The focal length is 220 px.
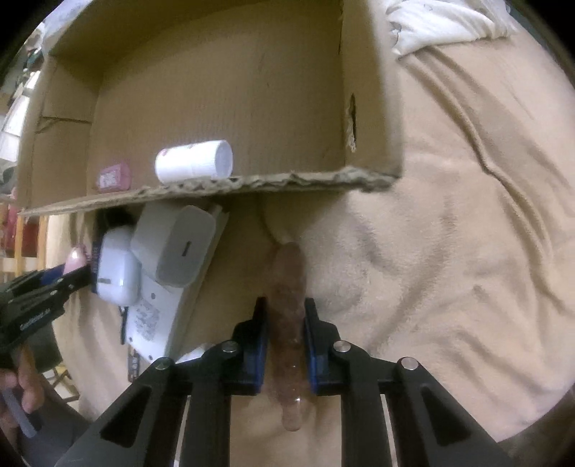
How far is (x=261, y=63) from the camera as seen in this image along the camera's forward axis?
0.112m

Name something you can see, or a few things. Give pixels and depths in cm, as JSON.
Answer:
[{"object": "cardboard box", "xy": [216, 90], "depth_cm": 12.2}]

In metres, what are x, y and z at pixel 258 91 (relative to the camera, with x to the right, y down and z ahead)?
(-0.018, -0.104, 0.117)

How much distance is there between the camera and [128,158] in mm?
146

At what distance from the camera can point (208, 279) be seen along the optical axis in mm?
128

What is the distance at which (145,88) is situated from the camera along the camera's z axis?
131 millimetres

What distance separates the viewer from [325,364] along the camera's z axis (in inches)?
2.86

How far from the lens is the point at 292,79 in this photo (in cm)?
11.2

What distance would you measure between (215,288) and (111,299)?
0.074 m

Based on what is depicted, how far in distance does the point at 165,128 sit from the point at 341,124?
0.130m

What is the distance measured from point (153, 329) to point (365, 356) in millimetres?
123

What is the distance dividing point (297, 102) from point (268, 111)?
0.74 inches

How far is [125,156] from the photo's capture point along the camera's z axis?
0.147 m

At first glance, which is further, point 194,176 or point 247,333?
point 194,176

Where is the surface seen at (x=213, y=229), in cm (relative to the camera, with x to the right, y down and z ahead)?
(-3.6, -1.0, 10.4)

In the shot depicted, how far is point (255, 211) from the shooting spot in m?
0.125

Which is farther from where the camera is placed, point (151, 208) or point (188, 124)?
point (188, 124)
